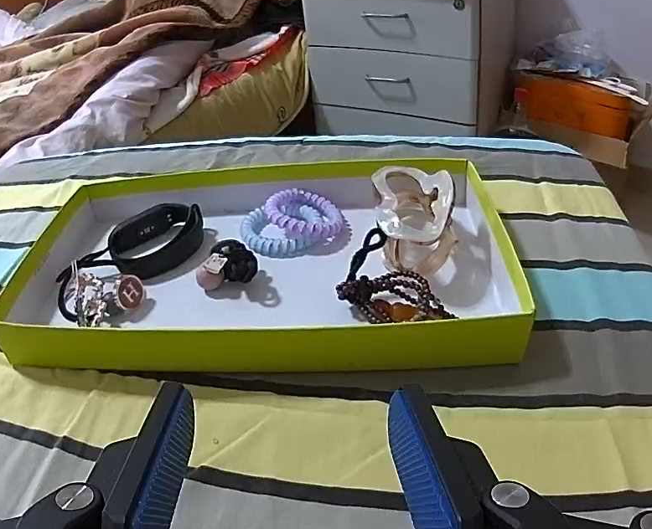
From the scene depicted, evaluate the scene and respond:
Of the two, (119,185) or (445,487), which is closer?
(445,487)

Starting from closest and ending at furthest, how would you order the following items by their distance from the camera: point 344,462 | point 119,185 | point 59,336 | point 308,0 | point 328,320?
point 344,462, point 59,336, point 328,320, point 119,185, point 308,0

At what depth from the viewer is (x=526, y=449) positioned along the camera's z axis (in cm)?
19.6

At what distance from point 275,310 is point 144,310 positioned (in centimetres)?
7.5

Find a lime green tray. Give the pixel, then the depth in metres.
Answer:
(258,347), 0.225 metres

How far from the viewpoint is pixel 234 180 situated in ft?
1.126

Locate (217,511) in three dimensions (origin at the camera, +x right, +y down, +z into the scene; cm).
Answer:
(-4.1, 9.8, 18.4)

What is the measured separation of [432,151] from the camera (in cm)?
40.9

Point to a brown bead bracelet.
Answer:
[396, 292]

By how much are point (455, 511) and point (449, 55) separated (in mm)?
991

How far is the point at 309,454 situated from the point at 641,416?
153mm

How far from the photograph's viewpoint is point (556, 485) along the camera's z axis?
180 mm

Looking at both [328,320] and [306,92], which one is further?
[306,92]

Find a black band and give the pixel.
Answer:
[157,228]

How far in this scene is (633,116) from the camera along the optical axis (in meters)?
1.011

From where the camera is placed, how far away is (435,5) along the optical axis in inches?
34.67

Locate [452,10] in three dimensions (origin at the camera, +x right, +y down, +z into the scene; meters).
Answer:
(0.246, -0.477, 0.870)

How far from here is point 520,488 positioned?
79 mm

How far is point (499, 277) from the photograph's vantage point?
0.269 meters

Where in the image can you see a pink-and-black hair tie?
(226,268)

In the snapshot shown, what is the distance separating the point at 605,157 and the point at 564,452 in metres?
1.042
